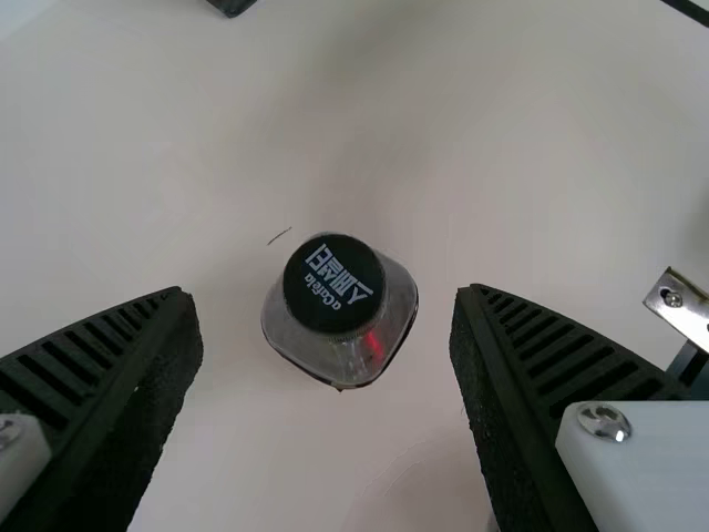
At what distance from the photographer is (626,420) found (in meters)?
0.066

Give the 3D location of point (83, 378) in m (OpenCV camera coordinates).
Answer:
(-0.054, 0.024, 0.085)

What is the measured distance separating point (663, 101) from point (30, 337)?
0.543 m

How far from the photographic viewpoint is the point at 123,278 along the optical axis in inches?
12.89

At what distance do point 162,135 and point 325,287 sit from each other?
0.282m

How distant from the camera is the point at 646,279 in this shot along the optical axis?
327 millimetres

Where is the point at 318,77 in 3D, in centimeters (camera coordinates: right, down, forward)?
(-3.1, -15.9, 37.6)

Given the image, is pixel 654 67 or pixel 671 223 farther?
pixel 654 67

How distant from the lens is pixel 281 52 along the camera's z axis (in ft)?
1.255

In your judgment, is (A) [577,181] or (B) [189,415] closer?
(B) [189,415]

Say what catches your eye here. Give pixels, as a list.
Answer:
- coffee bottle (317, 349)

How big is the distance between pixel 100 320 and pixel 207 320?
0.748 ft

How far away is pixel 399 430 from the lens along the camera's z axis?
29.8 centimetres

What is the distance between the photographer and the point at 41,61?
380mm

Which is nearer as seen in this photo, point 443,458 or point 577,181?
point 443,458

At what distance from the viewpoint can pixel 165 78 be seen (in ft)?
1.232

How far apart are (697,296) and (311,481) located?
31.5 cm

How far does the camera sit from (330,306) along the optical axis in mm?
150
